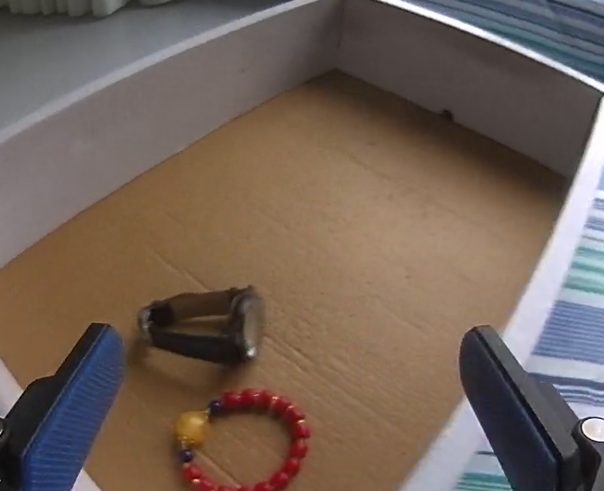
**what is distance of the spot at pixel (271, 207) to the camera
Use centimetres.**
35.4 cm

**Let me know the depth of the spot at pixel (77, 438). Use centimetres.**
8.4 cm

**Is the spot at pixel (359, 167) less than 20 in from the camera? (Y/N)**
Y

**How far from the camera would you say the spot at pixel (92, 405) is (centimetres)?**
9.4 cm

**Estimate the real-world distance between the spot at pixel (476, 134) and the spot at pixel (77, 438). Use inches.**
17.5 in

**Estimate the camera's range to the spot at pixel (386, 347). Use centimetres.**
28.0 cm

